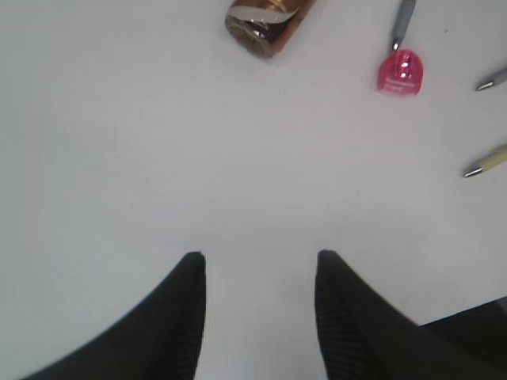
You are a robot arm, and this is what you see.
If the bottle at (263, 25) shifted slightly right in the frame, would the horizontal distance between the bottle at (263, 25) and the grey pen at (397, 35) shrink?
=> Yes
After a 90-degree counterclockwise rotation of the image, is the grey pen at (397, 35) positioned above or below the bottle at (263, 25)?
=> Above
